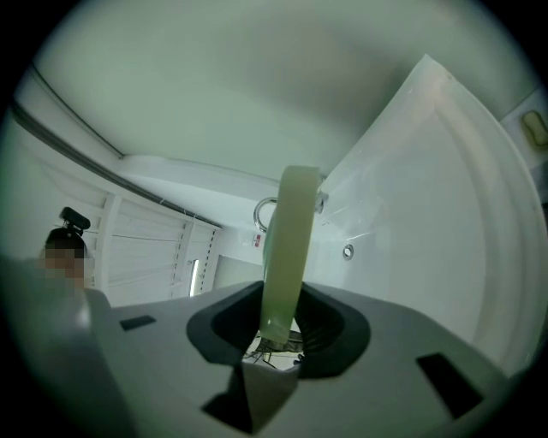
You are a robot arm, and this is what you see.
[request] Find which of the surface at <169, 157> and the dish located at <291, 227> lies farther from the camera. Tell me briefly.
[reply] I'd go with the surface at <169, 157>.
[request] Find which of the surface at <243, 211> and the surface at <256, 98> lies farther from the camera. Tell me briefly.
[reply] I'd go with the surface at <243, 211>.
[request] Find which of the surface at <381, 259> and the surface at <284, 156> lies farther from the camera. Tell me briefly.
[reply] I'd go with the surface at <284, 156>.
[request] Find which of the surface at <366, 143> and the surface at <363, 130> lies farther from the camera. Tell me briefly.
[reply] I'd go with the surface at <363, 130>.
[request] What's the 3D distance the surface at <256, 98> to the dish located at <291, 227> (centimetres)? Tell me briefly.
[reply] About 41.8 cm, straight-line.
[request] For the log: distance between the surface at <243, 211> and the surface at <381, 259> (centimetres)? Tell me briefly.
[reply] Around 105.8 cm.
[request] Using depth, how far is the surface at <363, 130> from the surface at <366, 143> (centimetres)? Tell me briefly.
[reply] Somewhere around 14.0 cm.
